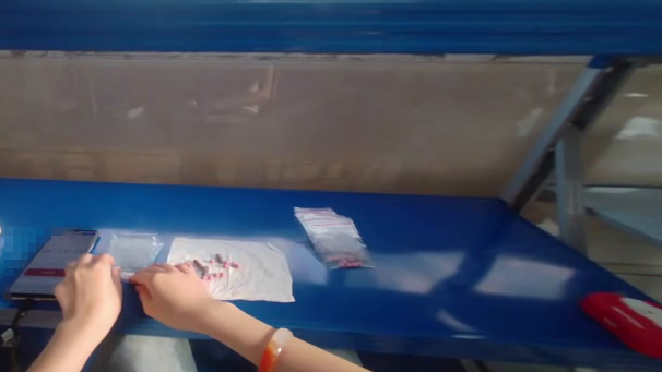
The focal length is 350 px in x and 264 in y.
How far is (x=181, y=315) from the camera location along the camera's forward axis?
0.323 m

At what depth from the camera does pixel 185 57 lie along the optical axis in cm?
68.5

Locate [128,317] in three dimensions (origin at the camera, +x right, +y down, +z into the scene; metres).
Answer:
(-0.250, 0.230, 0.402)

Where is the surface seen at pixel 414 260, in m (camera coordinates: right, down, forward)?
(0.154, 0.203, 0.852)

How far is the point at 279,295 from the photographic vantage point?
45.6 cm

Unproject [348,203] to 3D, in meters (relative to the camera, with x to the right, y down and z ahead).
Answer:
(0.028, 0.045, 0.793)

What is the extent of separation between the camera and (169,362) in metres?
0.399

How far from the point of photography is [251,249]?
532mm

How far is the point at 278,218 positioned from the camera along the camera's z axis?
653mm

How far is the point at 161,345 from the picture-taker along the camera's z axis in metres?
0.408

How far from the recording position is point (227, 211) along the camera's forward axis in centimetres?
65.5

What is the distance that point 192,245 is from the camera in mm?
504
